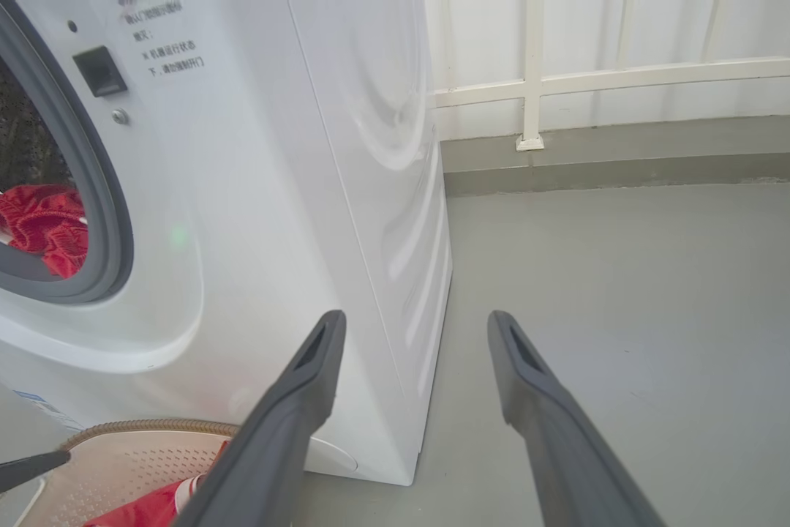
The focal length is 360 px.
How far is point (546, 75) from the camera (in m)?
0.791
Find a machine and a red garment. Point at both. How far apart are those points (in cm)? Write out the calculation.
Machine: at (265, 219), depth ≈ 18.1 cm
Red garment: at (40, 222), depth ≈ 32.3 cm
Offset in the image plane ≈ 27.5 cm
Depth offset = 32.3 - 18.1 = 14.2 cm
Distance = sqrt(offset in the image plane^2 + depth offset^2) = sqrt(27.5^2 + 14.2^2) = 30.9 cm
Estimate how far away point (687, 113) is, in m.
0.849
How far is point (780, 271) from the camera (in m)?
0.538
